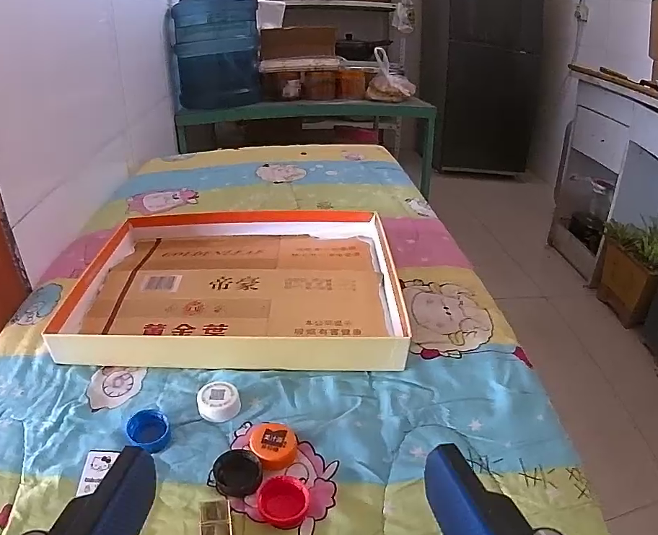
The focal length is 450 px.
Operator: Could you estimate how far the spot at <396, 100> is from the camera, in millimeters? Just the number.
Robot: 1357
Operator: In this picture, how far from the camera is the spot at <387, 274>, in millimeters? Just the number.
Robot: 423
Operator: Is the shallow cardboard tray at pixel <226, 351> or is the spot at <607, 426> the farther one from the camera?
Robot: spot at <607, 426>
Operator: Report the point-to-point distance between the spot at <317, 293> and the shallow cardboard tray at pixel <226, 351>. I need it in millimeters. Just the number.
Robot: 123
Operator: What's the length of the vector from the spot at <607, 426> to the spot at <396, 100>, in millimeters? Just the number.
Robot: 1131
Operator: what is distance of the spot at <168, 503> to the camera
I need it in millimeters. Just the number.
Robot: 226
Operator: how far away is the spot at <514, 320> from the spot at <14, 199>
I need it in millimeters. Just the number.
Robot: 1293
